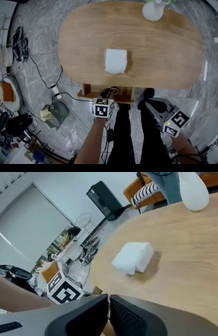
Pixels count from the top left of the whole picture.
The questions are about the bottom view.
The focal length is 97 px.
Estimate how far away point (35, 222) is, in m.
2.37
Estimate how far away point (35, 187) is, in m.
2.25
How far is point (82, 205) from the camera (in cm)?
288.5
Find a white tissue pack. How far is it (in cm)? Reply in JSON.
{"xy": [133, 257], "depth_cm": 27.5}
